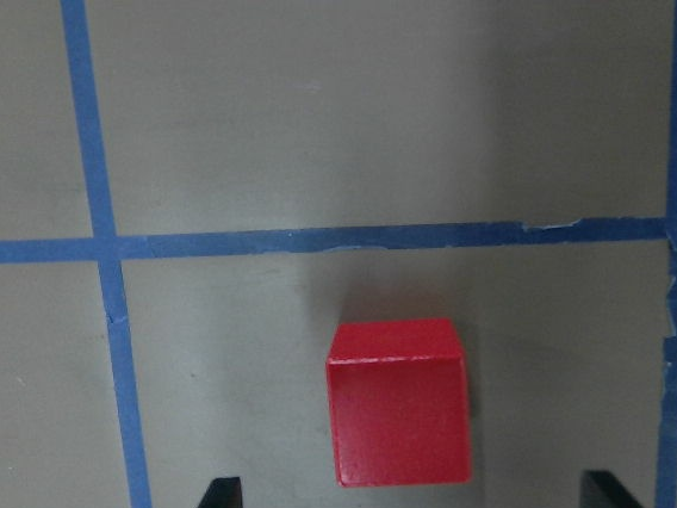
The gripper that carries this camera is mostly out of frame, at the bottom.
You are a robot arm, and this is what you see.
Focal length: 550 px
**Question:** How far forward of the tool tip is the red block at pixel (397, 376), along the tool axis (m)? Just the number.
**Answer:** 0.030

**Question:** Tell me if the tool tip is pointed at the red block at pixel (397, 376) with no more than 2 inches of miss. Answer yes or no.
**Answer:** yes

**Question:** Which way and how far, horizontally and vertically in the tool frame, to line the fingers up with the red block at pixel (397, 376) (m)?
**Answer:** 0.001 left and 0.024 up

